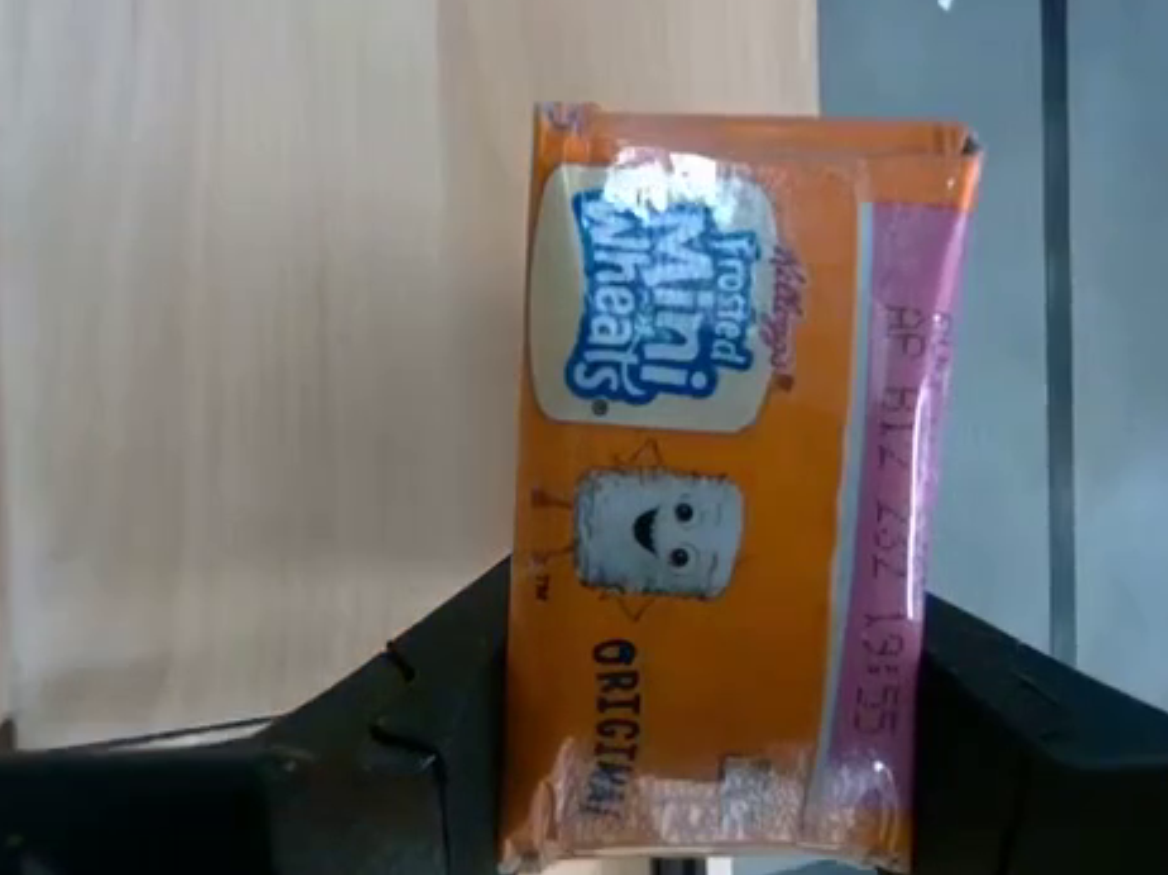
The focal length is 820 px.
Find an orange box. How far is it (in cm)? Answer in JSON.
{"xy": [749, 246], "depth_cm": 7.1}
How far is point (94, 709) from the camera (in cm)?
16.7
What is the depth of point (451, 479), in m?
0.193
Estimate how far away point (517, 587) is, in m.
0.071
